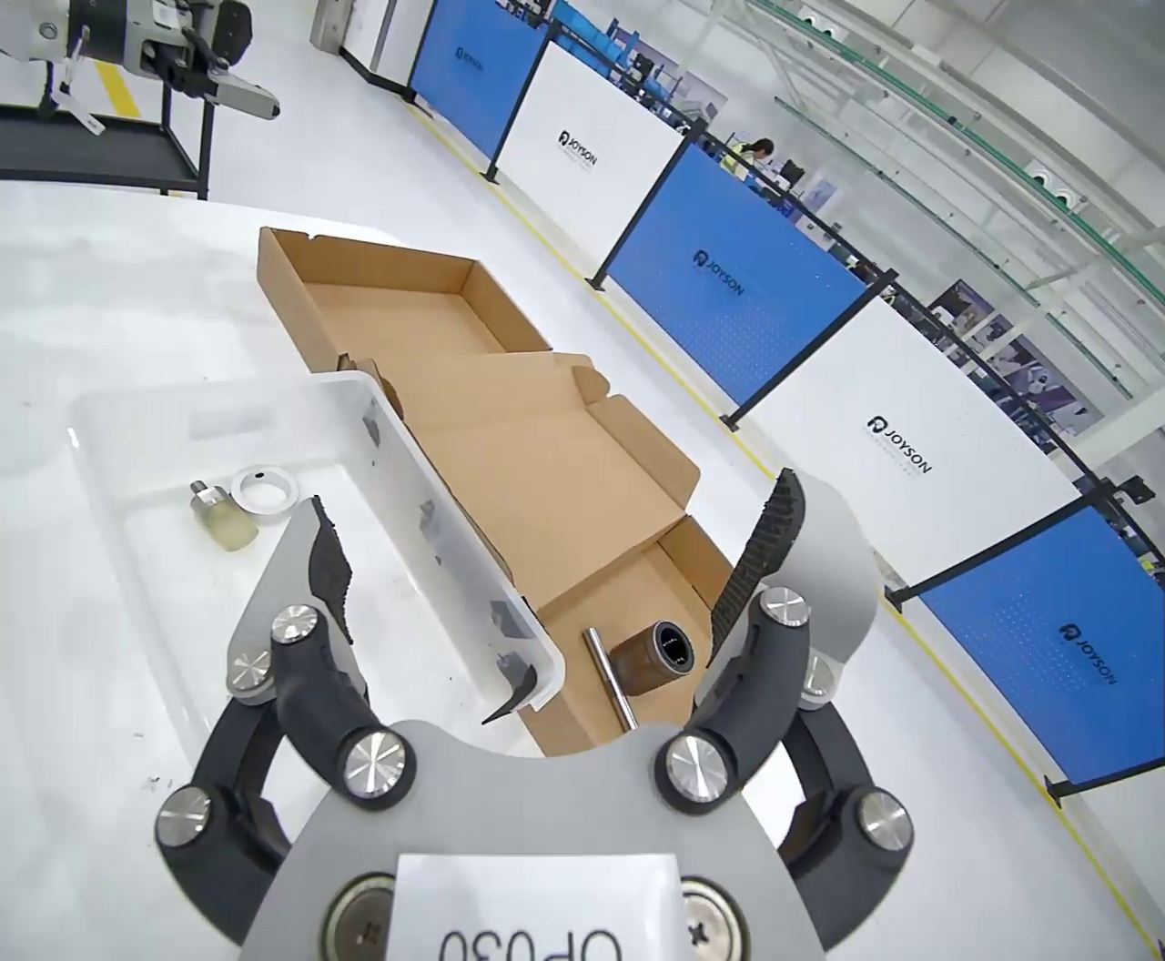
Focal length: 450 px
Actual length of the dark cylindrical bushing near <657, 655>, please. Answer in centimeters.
7.5 cm
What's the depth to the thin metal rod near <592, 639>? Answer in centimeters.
43.2 cm
